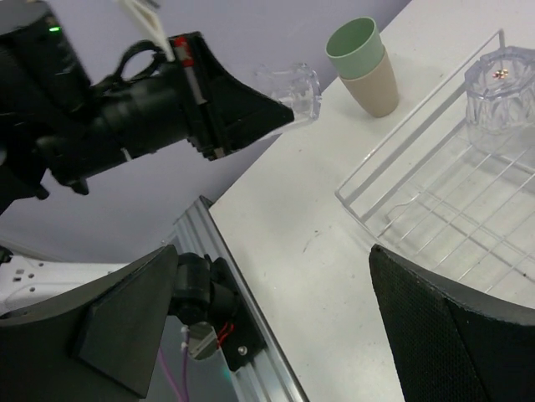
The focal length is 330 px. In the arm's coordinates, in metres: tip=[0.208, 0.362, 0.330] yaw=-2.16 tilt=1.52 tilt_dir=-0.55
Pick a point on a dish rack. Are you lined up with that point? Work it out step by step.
Dish rack: pixel (450, 205)
Going straight down, the gripper lands at: (432, 361)
Error right in the picture ≈ 0.071 m
Error up in the picture ≈ 0.181 m
Picture right, in the arm's axes = (cos(yaw), sin(yaw)) = (cos(-2.16), sin(-2.16)) = (-0.556, -0.831)
Picture up, in the arm's axes = (-sin(yaw), cos(yaw)) = (0.831, -0.556)
Move = error right · picture right + error up · picture up = 0.071 · (-0.556, -0.831) + 0.181 · (0.831, -0.556) = (0.111, -0.160) m
Goal = tip + move = (0.208, 0.362) + (0.111, -0.160) = (0.319, 0.202) m
Length of the move = √(0.111² + (-0.160)²) = 0.195 m
Lined up (within 0.02 m)? 0.195 ≥ 0.02, so no
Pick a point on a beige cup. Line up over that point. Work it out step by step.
Beige cup: pixel (374, 90)
Going straight down, the gripper lands at: (432, 361)
Error right in the picture ≈ 0.031 m (measured in the arm's xy plane; from this camera angle, the point appears left of the landing spot)
Error up in the picture ≈ 0.372 m
Picture right, in the arm's axes = (cos(yaw), sin(yaw)) = (cos(-2.16), sin(-2.16)) = (-0.556, -0.831)
Picture up, in the arm's axes = (-sin(yaw), cos(yaw)) = (0.831, -0.556)
Move = error right · picture right + error up · picture up = 0.031 · (-0.556, -0.831) + 0.372 · (0.831, -0.556) = (0.292, -0.233) m
Goal = tip + move = (0.208, 0.362) + (0.292, -0.233) = (0.500, 0.129) m
Length of the move = √(0.292² + (-0.233)²) = 0.374 m
Lined up before the move (within 0.02 m)? 0.374 ≥ 0.02, so no
